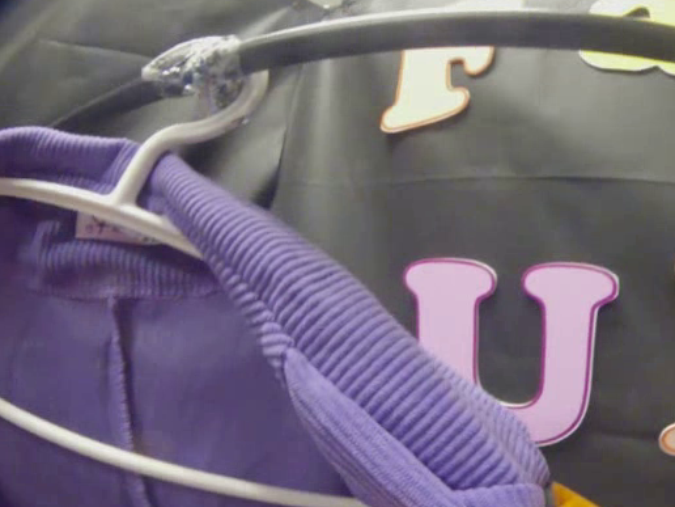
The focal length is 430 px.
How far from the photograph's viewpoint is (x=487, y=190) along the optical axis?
544mm

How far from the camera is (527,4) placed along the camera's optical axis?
60.2cm

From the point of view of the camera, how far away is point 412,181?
634 mm

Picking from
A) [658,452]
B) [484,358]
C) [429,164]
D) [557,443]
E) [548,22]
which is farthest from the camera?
[429,164]

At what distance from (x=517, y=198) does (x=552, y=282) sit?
0.456 feet

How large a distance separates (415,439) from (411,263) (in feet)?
1.71

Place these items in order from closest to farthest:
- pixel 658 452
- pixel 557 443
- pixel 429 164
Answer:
pixel 658 452 → pixel 557 443 → pixel 429 164

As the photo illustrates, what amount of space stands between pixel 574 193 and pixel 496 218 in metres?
0.11

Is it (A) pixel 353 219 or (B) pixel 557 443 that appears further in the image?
(A) pixel 353 219

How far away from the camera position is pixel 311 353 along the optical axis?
4.06 inches

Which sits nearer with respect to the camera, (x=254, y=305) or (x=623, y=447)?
(x=254, y=305)

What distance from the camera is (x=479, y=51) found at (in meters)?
0.63

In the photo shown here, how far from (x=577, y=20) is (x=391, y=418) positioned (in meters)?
0.15

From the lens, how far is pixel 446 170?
59.7 cm

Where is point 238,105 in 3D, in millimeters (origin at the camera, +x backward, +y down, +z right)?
(-162, -68, -47)

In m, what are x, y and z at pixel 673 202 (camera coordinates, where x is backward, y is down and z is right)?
(-0.372, -0.086, 0.380)

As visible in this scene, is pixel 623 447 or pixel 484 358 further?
pixel 484 358

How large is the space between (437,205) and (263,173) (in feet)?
1.17

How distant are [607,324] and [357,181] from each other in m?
0.47

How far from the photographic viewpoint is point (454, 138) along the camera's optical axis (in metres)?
0.60

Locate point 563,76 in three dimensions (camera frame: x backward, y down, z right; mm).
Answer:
(-517, -320, 300)

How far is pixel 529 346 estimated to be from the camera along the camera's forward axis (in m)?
0.47

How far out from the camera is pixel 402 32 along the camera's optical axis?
0.13m
